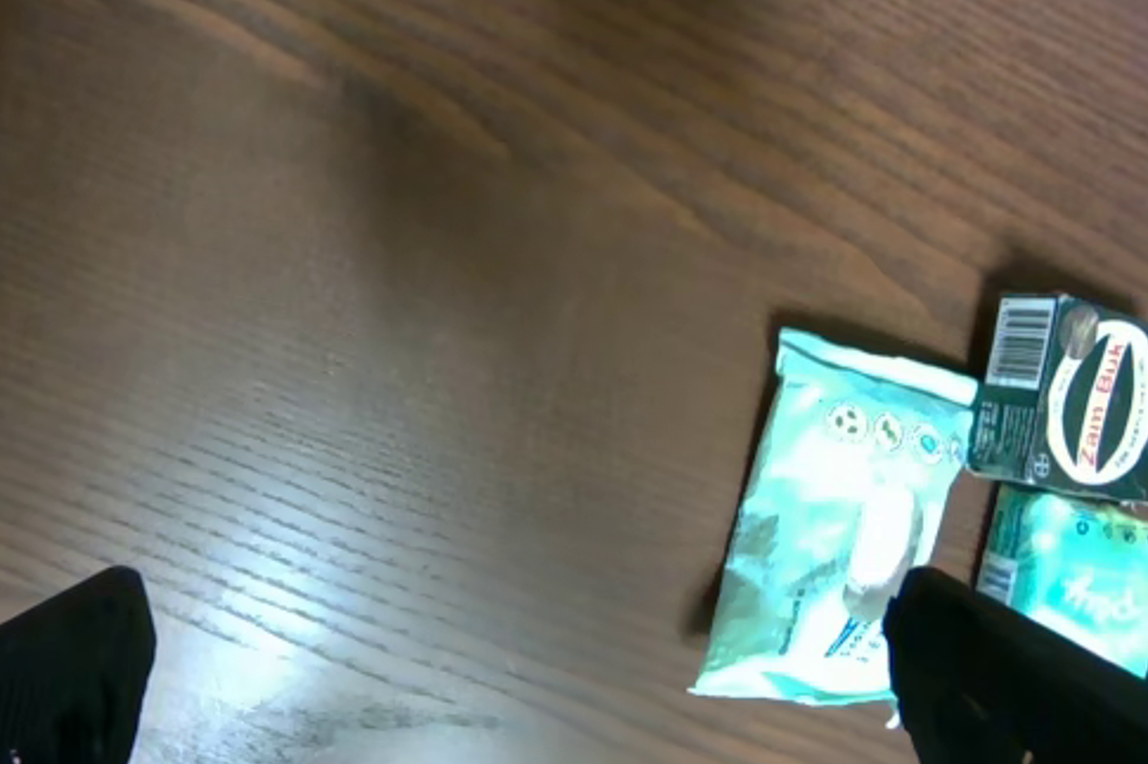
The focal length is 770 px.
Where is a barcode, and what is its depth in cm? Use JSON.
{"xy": [1023, 320], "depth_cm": 26.0}
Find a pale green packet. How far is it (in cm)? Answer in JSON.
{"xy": [867, 431], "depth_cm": 24.5}
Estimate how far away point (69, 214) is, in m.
0.239
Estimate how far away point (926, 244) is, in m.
0.274
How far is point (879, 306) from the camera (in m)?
0.273
